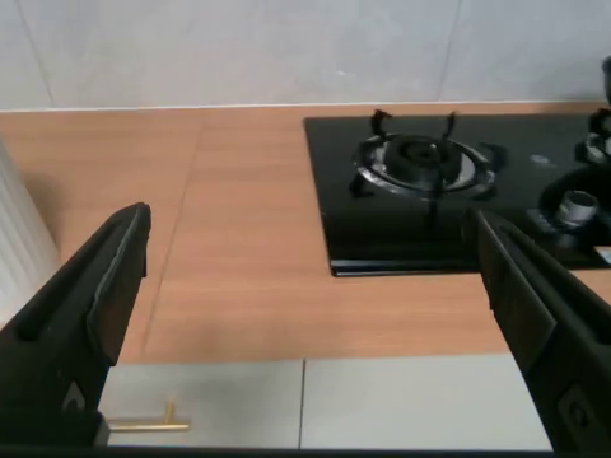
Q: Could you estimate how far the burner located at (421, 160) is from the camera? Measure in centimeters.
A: 67.4 cm
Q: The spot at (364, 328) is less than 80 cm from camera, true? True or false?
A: True
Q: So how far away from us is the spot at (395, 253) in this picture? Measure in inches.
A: 21.1 in
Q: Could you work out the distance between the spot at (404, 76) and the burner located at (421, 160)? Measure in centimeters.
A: 30.5 cm
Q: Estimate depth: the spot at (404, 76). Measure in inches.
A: 35.1 in
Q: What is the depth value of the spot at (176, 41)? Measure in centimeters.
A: 78.2 cm
